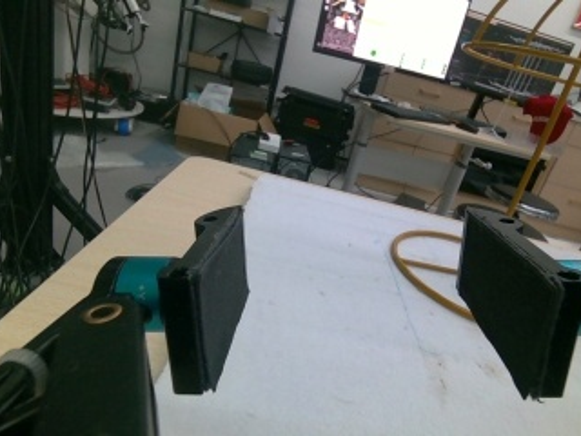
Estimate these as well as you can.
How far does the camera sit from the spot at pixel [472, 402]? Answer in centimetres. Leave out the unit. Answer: 20.5
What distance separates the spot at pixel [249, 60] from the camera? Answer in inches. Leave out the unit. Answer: 125.1
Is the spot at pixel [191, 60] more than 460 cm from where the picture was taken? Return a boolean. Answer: false
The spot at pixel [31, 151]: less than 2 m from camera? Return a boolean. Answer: true
